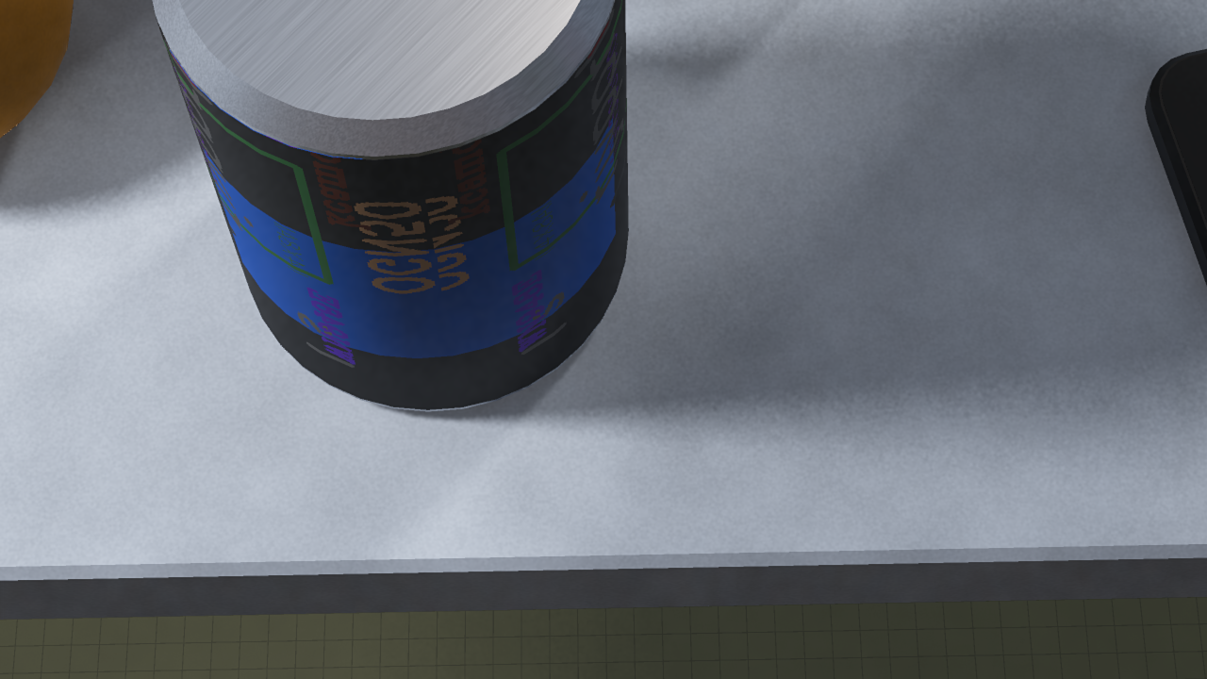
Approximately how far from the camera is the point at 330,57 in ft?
1.242

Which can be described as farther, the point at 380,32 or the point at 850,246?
the point at 850,246

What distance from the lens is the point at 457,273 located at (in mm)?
417

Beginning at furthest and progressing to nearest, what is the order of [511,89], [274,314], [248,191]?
[274,314]
[248,191]
[511,89]

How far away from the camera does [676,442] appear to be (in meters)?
0.471

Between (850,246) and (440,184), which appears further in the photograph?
(850,246)

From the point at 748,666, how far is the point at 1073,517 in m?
0.911

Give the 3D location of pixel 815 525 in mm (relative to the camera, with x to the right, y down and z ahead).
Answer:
(39, 34, 464)

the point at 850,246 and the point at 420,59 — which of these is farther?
the point at 850,246

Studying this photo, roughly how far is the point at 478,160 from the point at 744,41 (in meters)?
0.134

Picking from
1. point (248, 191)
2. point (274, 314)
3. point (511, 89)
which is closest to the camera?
point (511, 89)

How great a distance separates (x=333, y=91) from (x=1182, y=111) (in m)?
0.189

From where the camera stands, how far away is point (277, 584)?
1.538ft

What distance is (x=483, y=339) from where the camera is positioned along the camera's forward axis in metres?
0.444

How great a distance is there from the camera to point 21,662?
137.1cm

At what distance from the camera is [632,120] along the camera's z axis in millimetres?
498

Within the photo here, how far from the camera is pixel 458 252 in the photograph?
410mm

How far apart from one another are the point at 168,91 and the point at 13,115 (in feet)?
0.128

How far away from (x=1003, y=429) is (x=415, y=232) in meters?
0.131

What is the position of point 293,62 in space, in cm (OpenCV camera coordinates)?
(-4.6, -4.2, 37.8)

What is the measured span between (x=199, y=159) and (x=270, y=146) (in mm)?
118

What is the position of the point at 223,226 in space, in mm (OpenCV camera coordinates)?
(-74, -22, 490)

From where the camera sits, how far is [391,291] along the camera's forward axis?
1.381ft
